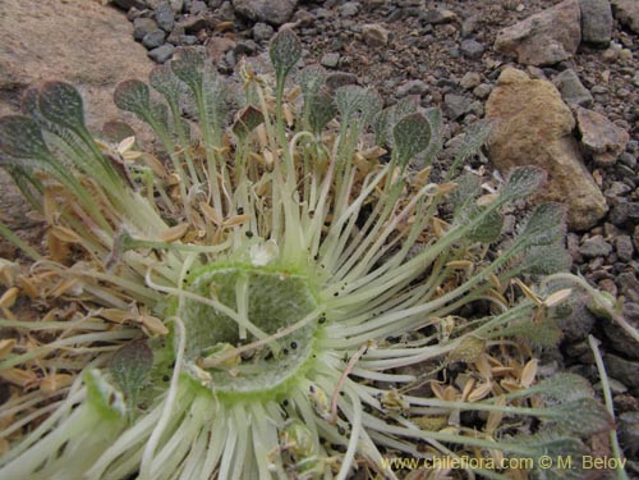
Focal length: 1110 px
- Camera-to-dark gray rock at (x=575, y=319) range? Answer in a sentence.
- It's roughly 32.1 centimeters from the lens.
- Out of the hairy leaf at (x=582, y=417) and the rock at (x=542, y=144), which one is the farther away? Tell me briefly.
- Looks like the rock.
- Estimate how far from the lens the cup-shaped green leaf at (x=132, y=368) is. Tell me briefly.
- Estimated at 27.2 centimeters.
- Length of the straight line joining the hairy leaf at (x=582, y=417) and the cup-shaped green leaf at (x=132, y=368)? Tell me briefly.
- ~11.3 centimeters
